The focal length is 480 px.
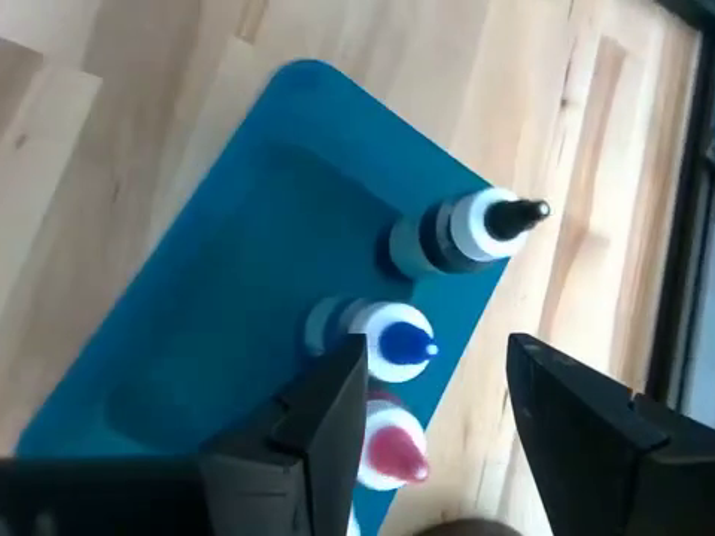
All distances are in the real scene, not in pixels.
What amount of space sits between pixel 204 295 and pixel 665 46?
14.47 inches

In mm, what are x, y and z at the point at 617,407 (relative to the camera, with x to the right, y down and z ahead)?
(38, 20, 67)

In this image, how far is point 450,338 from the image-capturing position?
0.274 metres

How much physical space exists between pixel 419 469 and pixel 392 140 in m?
0.185

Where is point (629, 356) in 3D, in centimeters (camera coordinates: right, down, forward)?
(18.4, 6.0, 31.2)

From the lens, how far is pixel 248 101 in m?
0.251

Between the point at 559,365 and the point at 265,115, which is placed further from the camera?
the point at 265,115

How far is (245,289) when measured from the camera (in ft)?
0.798

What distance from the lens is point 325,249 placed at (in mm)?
257

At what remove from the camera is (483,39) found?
29.6 cm

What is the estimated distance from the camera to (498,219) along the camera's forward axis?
0.562ft

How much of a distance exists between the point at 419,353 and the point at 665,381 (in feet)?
0.809

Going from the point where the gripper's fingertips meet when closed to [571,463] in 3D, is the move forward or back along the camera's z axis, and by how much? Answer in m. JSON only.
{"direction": "back", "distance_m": 0.035}

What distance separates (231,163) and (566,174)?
0.685 feet

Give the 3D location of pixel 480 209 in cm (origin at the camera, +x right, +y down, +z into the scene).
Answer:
(4.6, -2.2, 17.6)

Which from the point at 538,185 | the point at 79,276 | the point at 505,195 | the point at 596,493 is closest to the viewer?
the point at 596,493

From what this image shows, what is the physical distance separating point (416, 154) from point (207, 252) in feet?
0.413

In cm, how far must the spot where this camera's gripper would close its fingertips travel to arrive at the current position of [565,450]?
3.7

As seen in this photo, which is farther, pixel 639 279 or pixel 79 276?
pixel 639 279

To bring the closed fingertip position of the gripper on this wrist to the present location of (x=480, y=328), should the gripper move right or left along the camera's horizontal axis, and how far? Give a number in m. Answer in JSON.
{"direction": "right", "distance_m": 0.053}

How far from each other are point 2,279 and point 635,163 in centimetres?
37.1

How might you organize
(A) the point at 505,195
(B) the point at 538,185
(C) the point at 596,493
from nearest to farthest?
(C) the point at 596,493
(A) the point at 505,195
(B) the point at 538,185

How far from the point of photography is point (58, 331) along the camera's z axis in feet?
0.723

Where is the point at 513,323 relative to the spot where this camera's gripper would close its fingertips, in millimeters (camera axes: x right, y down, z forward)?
(75, 15, 180)

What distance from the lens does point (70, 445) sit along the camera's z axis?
21.8 cm

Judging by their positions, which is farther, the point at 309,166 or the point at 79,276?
the point at 309,166

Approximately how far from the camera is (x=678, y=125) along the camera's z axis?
1.116ft
